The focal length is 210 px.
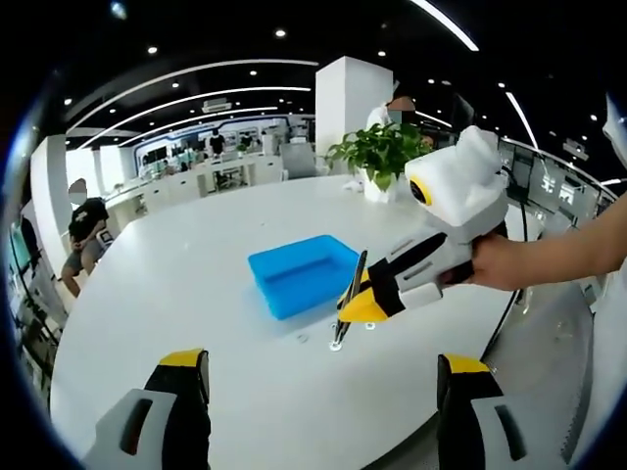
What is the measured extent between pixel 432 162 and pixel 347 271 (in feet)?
0.738

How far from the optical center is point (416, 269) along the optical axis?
0.153 m

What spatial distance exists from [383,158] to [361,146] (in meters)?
0.140

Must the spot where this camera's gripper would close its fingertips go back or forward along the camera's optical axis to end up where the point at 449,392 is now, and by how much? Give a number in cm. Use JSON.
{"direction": "back", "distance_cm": 5.5}

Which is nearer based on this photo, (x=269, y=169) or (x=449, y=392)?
(x=449, y=392)

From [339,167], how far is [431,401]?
2.611 metres

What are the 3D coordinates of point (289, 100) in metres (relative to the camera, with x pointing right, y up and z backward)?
(-0.960, 4.163, -4.458)

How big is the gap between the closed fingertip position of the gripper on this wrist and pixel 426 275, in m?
0.088

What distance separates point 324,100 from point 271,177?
1655mm

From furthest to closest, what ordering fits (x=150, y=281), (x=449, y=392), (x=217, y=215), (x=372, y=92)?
1. (x=372, y=92)
2. (x=217, y=215)
3. (x=150, y=281)
4. (x=449, y=392)

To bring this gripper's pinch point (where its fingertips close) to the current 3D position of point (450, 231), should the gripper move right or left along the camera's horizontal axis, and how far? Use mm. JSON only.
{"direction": "right", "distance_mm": 90}

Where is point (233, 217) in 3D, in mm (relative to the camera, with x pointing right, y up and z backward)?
(-310, 118, -648)

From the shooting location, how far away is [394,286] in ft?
0.532

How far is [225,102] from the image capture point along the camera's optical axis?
364.7cm

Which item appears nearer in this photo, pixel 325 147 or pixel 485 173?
pixel 485 173

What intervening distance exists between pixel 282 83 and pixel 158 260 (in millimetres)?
4933

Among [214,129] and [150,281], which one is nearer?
[150,281]

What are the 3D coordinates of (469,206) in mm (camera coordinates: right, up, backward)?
(98, 32, -112)

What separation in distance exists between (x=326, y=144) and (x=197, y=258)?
316.4 centimetres

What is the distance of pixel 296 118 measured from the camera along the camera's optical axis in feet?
16.312

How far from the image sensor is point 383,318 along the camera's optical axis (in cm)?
17.1

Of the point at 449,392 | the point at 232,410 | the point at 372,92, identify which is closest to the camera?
the point at 449,392

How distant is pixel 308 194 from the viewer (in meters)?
0.862

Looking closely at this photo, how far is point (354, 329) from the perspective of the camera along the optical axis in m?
0.279

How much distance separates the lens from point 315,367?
8.94 inches

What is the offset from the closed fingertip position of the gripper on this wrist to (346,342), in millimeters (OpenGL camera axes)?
(26, -63, -145)

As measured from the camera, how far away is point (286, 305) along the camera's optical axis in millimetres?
283
